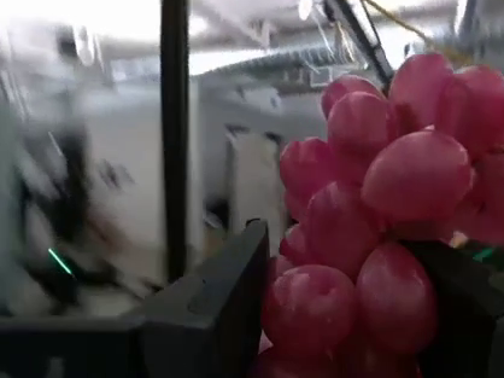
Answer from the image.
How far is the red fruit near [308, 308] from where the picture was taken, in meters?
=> roughly 0.073 m
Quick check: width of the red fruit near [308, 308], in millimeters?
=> roughly 18 mm
